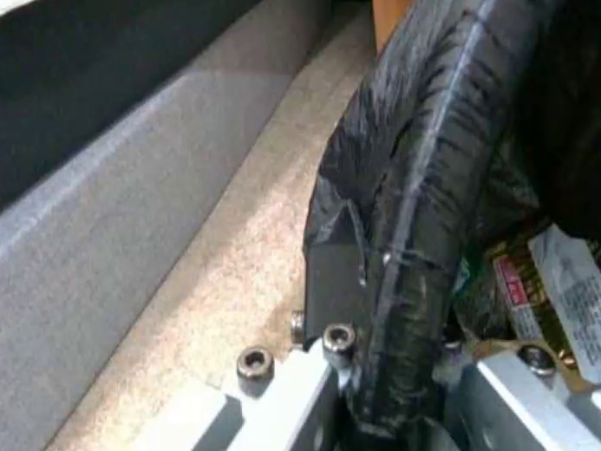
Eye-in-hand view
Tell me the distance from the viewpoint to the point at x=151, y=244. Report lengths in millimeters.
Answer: 574
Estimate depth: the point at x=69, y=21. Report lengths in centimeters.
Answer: 43.6
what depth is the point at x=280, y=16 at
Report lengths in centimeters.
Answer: 81.1
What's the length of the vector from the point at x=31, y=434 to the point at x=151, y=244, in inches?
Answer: 8.2
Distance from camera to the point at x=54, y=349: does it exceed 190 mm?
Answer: yes
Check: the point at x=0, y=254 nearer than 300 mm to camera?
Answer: no
